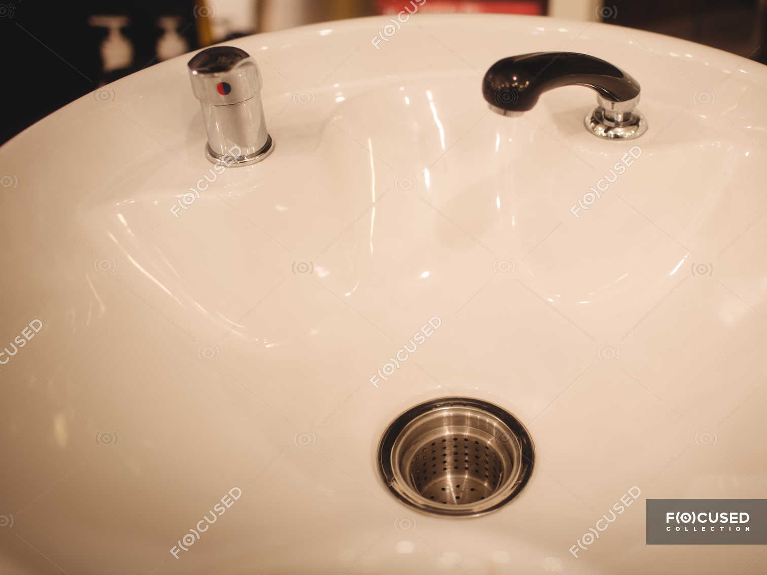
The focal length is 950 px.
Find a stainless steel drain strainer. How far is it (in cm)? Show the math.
Position in the image: (455, 457)
Endpoints: (378, 457), (531, 457)
Span in pixels = 531 - 378 = 153 px
Actual span ≈ 8.8 cm
Distance from the camera = focal length * actual span / span in pixels = 950 * 8.8 / 153 = 54.6 cm
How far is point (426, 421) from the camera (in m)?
0.550
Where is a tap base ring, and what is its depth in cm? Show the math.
Position in the image: (242, 157)
Endpoints: (207, 160), (275, 148)
Span in pixels = sqrt((275 - 207)^2 + (160 - 148)^2) = 69 px
Actual span ≈ 4.1 cm
Distance from the camera = focal length * actual span / span in pixels = 950 * 4.1 / 69 = 56.4 cm
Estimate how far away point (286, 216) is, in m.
0.571
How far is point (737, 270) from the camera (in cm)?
54.9
